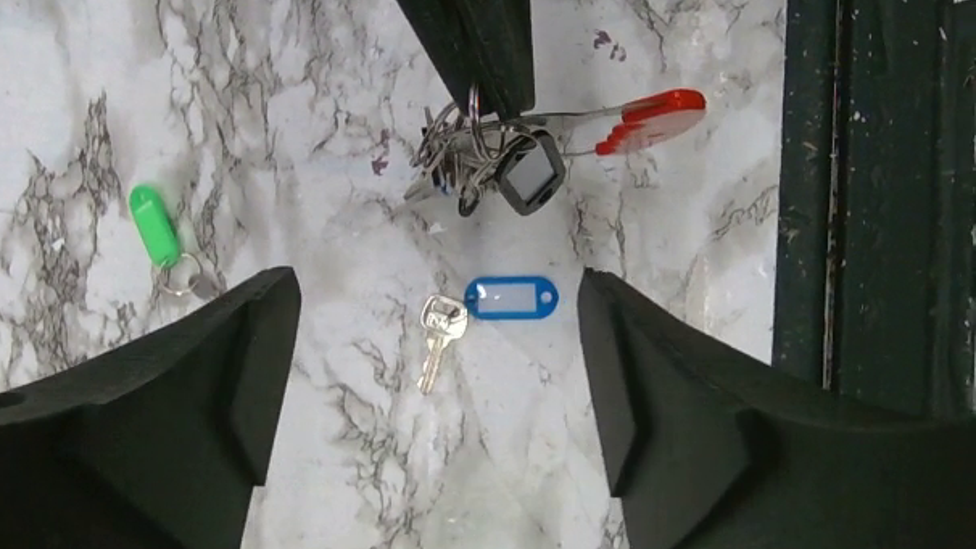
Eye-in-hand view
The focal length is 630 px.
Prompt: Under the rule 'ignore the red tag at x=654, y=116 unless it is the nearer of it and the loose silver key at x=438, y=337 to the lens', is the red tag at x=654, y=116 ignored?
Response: no

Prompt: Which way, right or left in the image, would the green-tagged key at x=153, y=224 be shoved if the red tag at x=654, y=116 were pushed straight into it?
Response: left

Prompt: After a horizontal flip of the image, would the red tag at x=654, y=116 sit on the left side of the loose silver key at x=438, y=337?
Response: yes

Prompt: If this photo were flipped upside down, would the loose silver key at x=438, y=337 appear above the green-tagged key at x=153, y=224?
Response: yes

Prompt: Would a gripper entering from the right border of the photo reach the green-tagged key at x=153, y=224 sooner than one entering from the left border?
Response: no

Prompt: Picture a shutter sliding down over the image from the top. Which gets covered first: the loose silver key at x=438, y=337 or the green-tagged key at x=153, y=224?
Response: the green-tagged key

